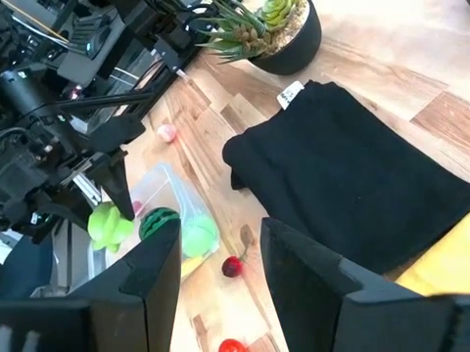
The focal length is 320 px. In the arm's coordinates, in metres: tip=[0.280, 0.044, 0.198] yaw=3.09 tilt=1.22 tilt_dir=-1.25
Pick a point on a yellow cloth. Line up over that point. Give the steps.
Yellow cloth: pixel (457, 268)
Spot straight below the gripper: (412, 334)
Error right in the image ≈ 0.043 m
Error up in the image ≈ 0.034 m
Image right, in the arm's axes = (cos(yaw), sin(yaw)) = (cos(3.09), sin(3.09)) = (-0.999, 0.052)
Image up, in the arm's axes = (-sin(yaw), cos(yaw)) = (-0.052, -0.999)
Move = error right × image right + error up × image up = 0.043 × (-0.999, 0.052) + 0.034 × (-0.052, -0.999) = (-0.045, -0.032) m
Target = tip + move = (0.280, 0.044) + (-0.045, -0.032) = (0.235, 0.012) m
Length of the move = √((-0.045)² + (-0.032)²) = 0.055 m
Lined up before moving (within 0.02 m)? 0.055 ≥ 0.02, so no
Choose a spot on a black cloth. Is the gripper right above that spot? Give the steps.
Black cloth: pixel (340, 180)
Spot straight below the gripper: (412, 334)
Error right in the image ≈ -0.006 m
Error up in the image ≈ 0.136 m
Image right, in the arm's axes = (cos(yaw), sin(yaw)) = (cos(3.09), sin(3.09)) = (-0.999, 0.052)
Image up, in the arm's axes = (-sin(yaw), cos(yaw)) = (-0.052, -0.999)
Move = error right × image right + error up × image up = -0.006 × (-0.999, 0.052) + 0.136 × (-0.052, -0.999) = (-0.001, -0.136) m
Target = tip + move = (0.280, 0.044) + (-0.001, -0.136) = (0.279, -0.092) m
Length of the move = √((-0.001)² + (-0.136)²) = 0.136 m
Lined up (within 0.02 m)? 0.136 ≥ 0.02, so no
